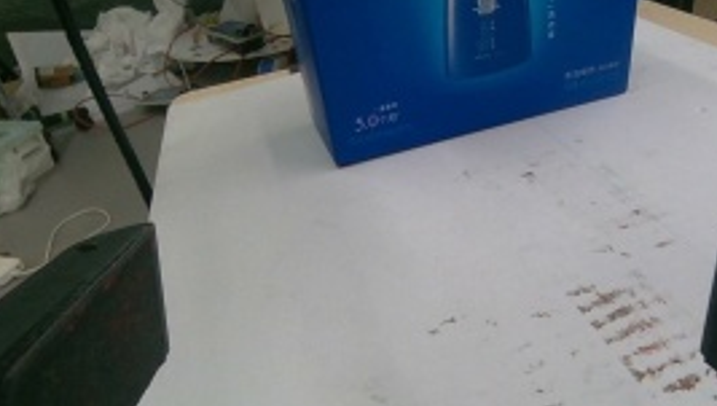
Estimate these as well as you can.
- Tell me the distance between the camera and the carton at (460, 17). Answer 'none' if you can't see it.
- roughly 0.40 m
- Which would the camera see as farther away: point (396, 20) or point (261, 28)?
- point (261, 28)
